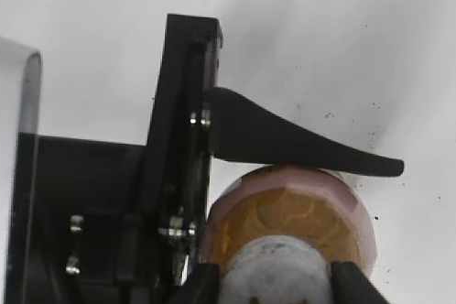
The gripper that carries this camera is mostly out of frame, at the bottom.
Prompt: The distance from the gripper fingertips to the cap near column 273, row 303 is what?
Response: 2.3 cm

